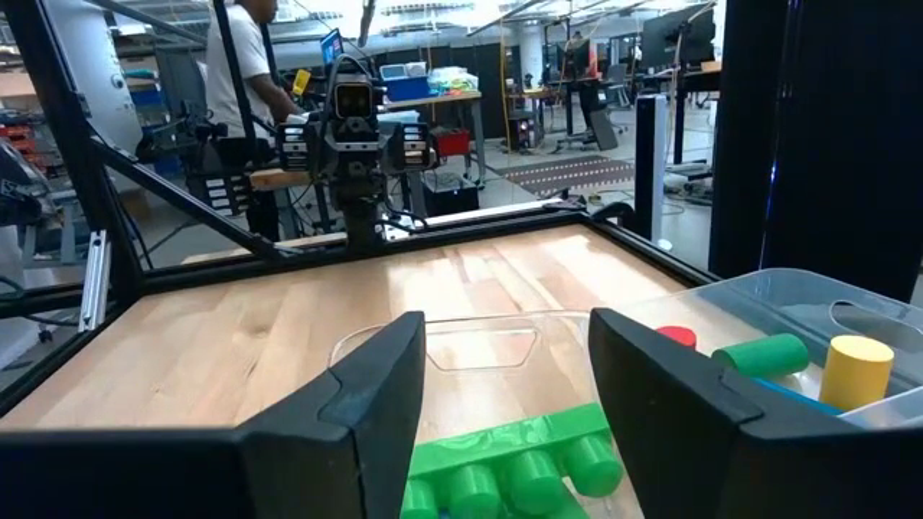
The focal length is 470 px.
[request] In this picture, the yellow cylinder near (x=860, y=358) is left of the gripper or right?
[reply] Right.
[request] How far in front of the tool tip does the yellow cylinder near (x=860, y=358) sit along the approach axis, ignoring sideways offset (centimetres)?
[reply] 14.6 cm.
[request] For the tool to point directly at the yellow cylinder near (x=860, y=358), does it move up or down in the camera picture?
[reply] Down.
